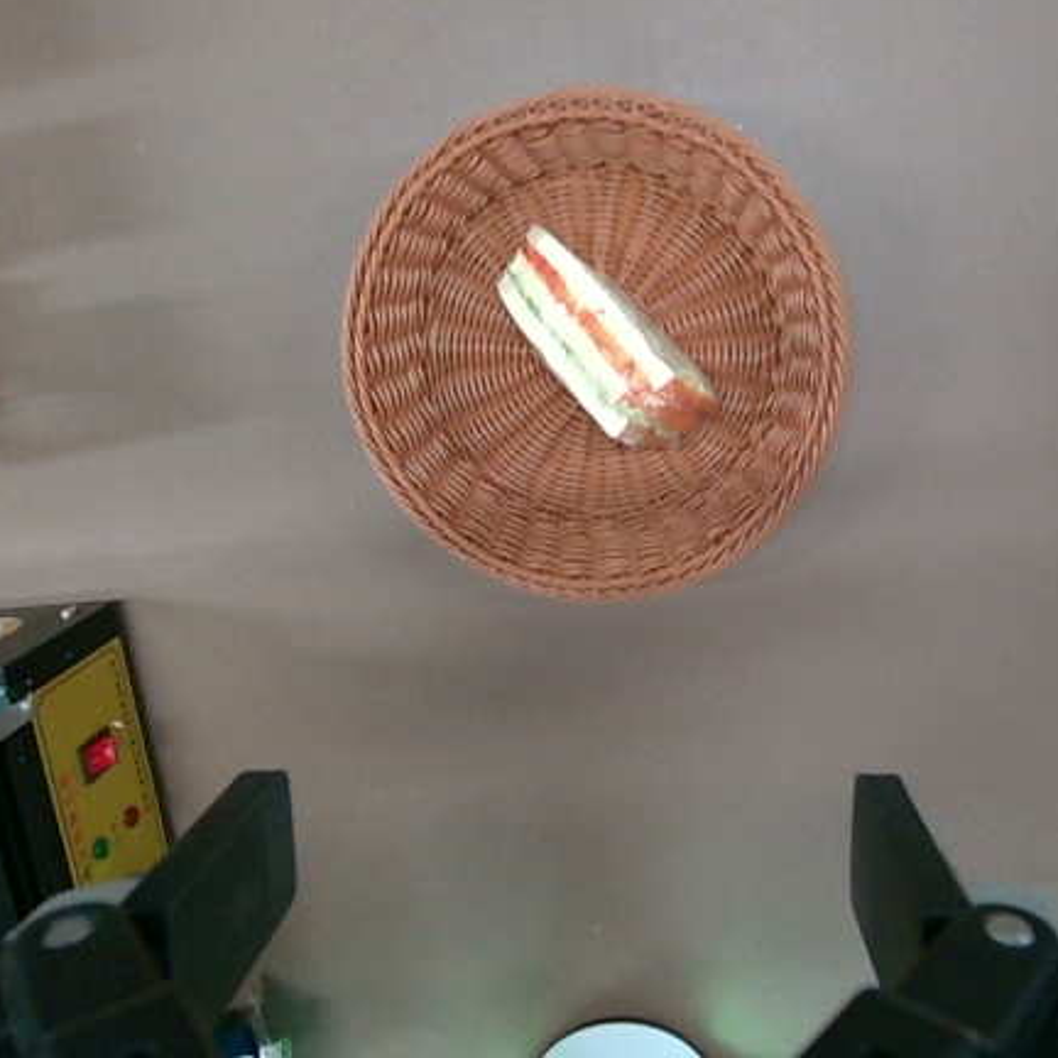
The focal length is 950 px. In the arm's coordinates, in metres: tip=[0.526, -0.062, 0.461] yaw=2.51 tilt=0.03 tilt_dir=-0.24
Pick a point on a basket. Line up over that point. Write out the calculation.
Basket: pixel (422, 471)
Spot straight below the gripper: (649, 440)
Error right in the picture ≈ -0.139 m
Error up in the picture ≈ -0.015 m
Picture right, in the arm's axes = (cos(yaw), sin(yaw)) = (cos(2.51), sin(2.51)) = (-0.807, 0.590)
Picture up, in the arm's axes = (-sin(yaw), cos(yaw)) = (-0.590, -0.807)
Move = error right · picture right + error up · picture up = -0.139 · (-0.807, 0.590) + (-0.015) · (-0.590, -0.807) = (0.121, -0.070) m
Goal = tip + move = (0.526, -0.062) + (0.121, -0.070) = (0.647, -0.132) m
Length of the move = √(0.121² + (-0.070)²) = 0.140 m
Already lined up (within 0.02 m)? 0.140 ≥ 0.02, so no
